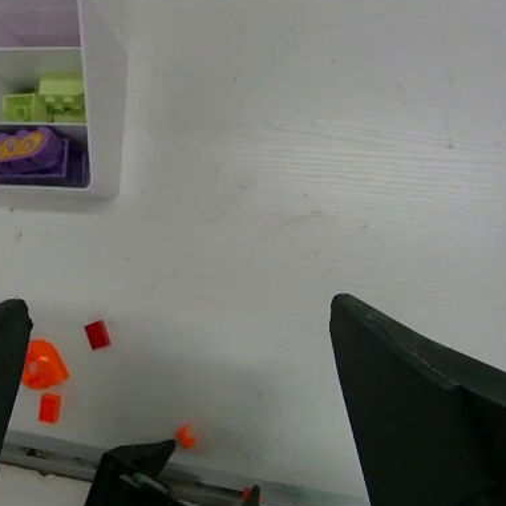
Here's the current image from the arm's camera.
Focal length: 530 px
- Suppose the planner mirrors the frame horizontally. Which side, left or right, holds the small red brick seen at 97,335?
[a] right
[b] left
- a
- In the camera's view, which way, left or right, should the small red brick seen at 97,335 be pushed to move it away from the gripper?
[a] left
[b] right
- a
